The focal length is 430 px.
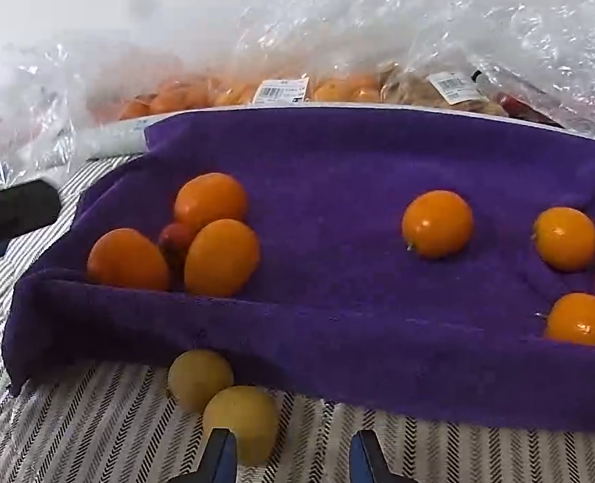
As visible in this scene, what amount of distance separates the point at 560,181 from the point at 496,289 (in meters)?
0.12

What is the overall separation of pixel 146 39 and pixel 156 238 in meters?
0.35

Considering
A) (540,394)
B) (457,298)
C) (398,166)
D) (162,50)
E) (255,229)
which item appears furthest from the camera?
(162,50)

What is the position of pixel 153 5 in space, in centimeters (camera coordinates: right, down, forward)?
(-16.5, -29.3, 43.8)

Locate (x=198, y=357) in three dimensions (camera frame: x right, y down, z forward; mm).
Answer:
(-36, 42, 150)

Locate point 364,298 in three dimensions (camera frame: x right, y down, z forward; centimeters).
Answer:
(3.0, 2.5, 18.7)

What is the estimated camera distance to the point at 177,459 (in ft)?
0.45

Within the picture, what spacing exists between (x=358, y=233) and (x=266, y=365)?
0.10 m

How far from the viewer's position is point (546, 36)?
30.1 cm

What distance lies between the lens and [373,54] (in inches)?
15.24

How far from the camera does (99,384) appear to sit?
168 millimetres

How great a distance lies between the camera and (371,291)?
190mm

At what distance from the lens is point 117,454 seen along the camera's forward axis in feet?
0.46

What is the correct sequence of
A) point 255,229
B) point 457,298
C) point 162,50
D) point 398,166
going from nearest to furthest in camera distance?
point 457,298
point 255,229
point 398,166
point 162,50

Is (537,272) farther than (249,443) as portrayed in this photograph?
Yes

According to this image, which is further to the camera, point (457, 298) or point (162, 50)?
point (162, 50)

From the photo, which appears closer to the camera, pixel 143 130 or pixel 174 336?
pixel 174 336

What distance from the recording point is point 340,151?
30.0cm

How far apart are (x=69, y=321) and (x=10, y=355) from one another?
0.107 feet

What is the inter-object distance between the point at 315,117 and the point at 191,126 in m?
0.09

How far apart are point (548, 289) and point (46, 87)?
1.317 feet

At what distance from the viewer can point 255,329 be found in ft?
0.47

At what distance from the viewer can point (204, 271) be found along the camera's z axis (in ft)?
0.60
